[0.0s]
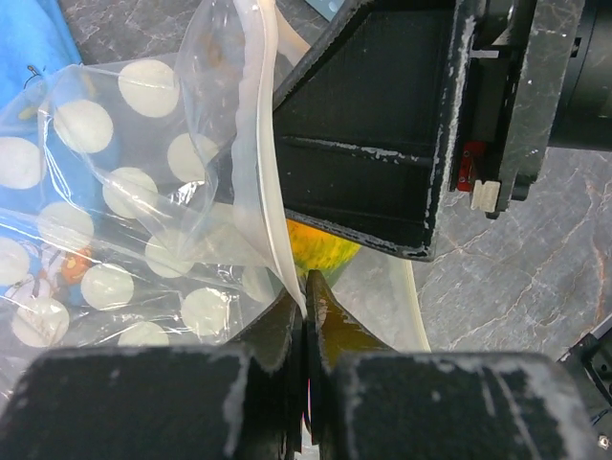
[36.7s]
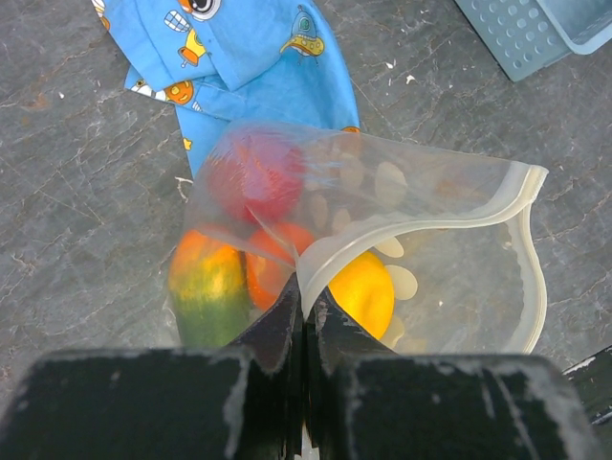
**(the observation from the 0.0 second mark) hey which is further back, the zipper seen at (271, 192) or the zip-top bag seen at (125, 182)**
The zip-top bag is more distant.

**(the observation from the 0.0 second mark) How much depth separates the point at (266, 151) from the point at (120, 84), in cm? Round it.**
The gap is 17 centimetres.

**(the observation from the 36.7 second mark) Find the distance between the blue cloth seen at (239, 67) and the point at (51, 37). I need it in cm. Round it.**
Just about 17 centimetres.

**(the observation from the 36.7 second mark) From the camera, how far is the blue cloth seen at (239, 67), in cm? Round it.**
Approximately 33 centimetres.

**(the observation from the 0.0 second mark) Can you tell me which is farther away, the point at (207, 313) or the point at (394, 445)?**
The point at (207, 313) is the more distant one.

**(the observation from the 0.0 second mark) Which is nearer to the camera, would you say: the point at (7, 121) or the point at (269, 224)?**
It looks like the point at (269, 224) is nearer.

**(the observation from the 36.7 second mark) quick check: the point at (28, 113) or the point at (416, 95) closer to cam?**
Closer: the point at (28, 113)

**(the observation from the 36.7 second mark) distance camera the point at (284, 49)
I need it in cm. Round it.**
Roughly 33 centimetres.

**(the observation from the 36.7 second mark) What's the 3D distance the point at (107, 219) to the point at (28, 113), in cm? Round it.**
11 centimetres or so.

